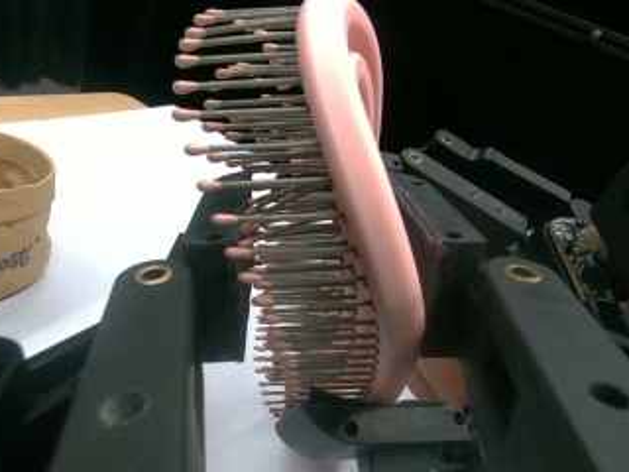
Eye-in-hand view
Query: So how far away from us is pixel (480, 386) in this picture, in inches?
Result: Approximately 3.0in.
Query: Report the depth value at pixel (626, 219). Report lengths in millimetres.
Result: Depth: 130mm.
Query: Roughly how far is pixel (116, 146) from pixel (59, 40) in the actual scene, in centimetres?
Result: That's roughly 209.6cm.
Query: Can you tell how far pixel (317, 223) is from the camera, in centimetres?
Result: Pixel (317, 223) sits about 8.7cm away.
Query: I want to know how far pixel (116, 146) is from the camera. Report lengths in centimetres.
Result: Roughly 45.1cm.
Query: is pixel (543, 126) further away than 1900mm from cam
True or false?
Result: false
